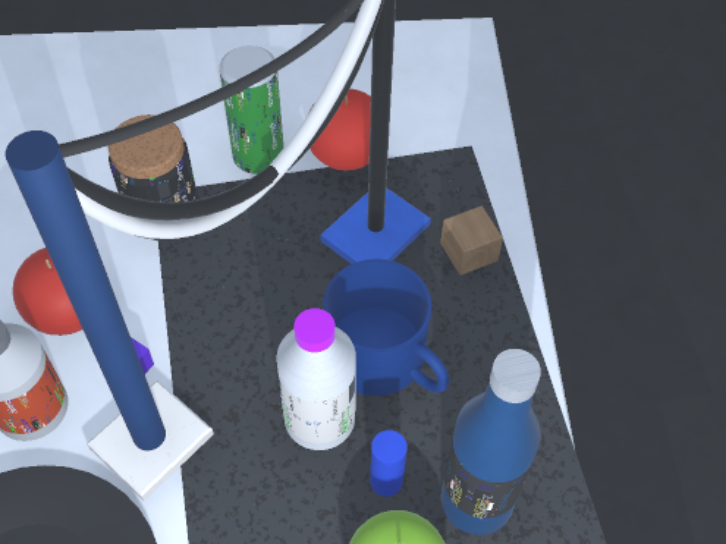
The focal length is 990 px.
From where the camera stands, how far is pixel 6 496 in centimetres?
80.3

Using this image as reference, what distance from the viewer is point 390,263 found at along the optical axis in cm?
84.7

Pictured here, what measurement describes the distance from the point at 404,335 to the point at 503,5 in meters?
1.669

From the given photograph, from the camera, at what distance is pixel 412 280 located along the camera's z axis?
0.848 meters

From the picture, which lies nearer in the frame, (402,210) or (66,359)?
(66,359)

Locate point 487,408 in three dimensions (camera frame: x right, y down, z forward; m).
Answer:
(0.082, 0.090, 0.657)

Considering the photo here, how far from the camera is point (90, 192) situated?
56.8 cm

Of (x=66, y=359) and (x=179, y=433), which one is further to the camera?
(x=66, y=359)

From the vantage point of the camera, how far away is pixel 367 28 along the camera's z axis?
27.82 inches

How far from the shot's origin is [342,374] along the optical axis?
2.461ft

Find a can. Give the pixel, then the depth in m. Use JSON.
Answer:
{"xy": [253, 110], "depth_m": 0.917}

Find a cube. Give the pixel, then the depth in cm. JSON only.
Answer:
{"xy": [471, 239], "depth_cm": 91.1}

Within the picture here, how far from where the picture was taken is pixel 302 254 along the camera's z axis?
0.949m

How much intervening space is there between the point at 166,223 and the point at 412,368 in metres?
0.286

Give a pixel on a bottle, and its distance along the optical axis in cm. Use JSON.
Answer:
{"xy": [317, 381], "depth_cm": 74.4}

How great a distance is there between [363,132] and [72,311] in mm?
317

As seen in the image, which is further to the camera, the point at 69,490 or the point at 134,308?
the point at 134,308

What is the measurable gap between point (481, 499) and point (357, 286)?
22.8 centimetres

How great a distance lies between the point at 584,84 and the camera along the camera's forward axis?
224.2 centimetres

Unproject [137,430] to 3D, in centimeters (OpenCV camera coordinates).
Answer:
(-18.0, 12.6, 78.8)
